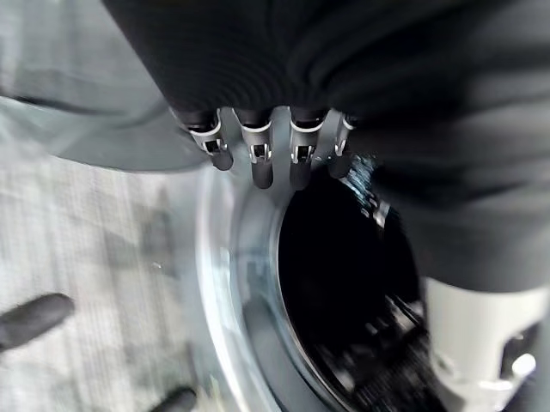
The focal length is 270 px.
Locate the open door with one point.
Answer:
(94, 124)

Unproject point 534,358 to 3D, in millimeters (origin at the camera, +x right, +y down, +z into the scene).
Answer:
(125, 67, 132)

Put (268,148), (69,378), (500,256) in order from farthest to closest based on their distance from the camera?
1. (69,378)
2. (268,148)
3. (500,256)

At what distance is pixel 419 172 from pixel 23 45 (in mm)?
287

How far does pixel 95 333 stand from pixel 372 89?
1.933ft

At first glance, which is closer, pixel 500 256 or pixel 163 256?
pixel 500 256

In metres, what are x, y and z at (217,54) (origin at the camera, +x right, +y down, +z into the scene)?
(-0.016, -0.043, 0.069)

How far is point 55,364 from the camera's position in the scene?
442 mm

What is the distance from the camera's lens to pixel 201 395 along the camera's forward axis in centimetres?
56.1

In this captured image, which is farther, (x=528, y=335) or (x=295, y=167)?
(x=295, y=167)

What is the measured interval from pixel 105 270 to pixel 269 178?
0.478m

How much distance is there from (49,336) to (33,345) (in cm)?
2.2

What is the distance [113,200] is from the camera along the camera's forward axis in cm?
52.7

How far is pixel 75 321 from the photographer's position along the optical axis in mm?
466

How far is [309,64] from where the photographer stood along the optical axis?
0.067 m

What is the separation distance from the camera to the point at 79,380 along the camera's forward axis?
0.456m

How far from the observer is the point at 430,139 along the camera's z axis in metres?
0.061

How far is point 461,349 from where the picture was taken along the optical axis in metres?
0.083
